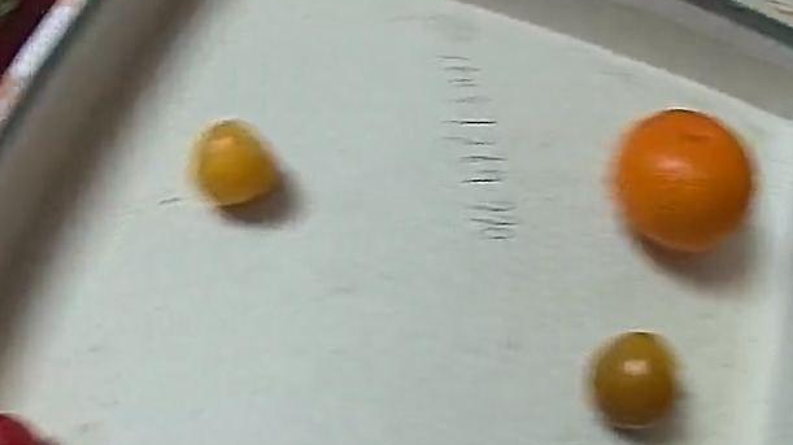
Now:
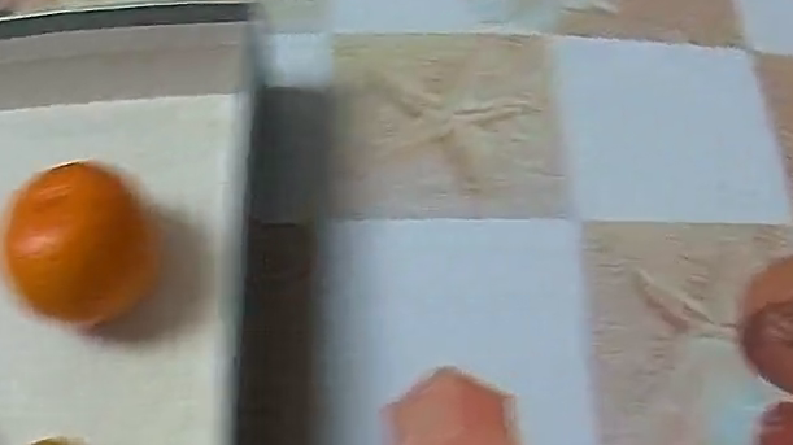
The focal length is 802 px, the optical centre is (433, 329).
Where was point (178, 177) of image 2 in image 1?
hidden
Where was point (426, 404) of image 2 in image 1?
out of view
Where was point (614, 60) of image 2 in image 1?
out of view
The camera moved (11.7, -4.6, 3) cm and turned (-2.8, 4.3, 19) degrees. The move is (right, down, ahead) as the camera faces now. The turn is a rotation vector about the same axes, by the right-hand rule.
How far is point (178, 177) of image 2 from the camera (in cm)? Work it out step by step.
Match in image 1: hidden, so can't triangulate
Estimated depth ≈ 20.2 cm
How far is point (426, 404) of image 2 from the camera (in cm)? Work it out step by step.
Match in image 1: out of view, so can't triangulate
Estimated depth ≈ 18.8 cm
